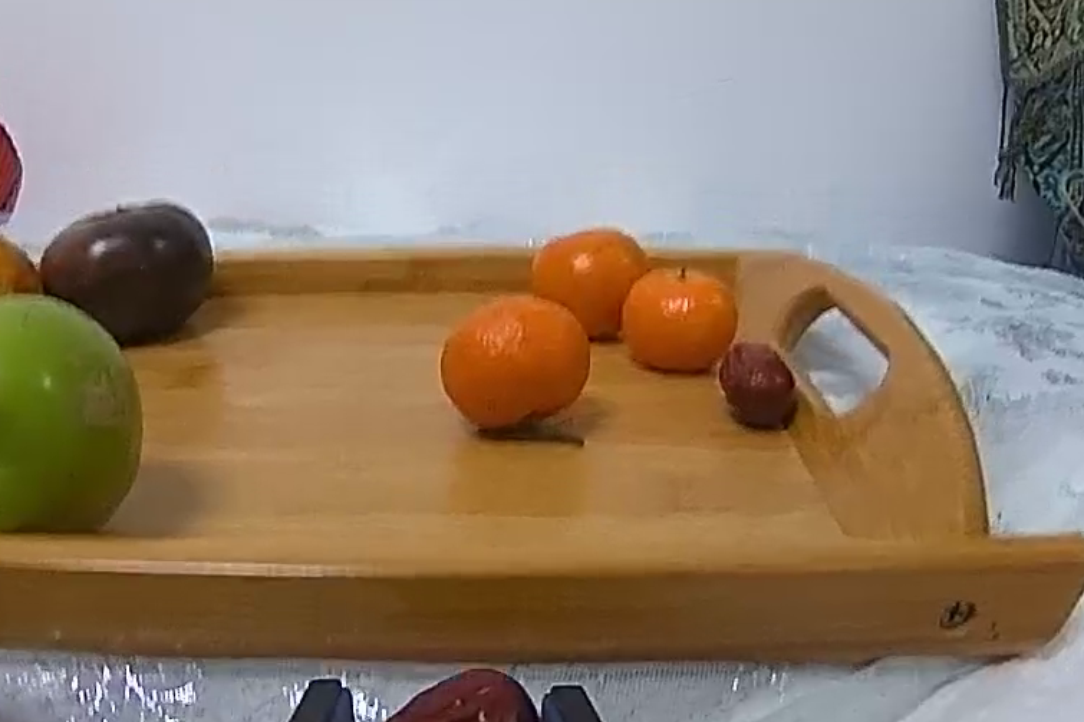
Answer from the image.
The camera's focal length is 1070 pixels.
camera frame: the location of the smaller tangerine at (513, 365) relative to the wooden tray at (313, 507), as left/right, up/down, forward/back distances? Measure in mm. Count right and up and forward as positive. Format: JSON

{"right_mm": 49, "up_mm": 36, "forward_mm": 18}

Would the smaller tangerine be too wide to fit between fingers spread 30 millimeters apart? Format: JSON

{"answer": true}

Which direction, right or left, gets the green apple over to the smaller tangerine? Format: JSON

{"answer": "right"}

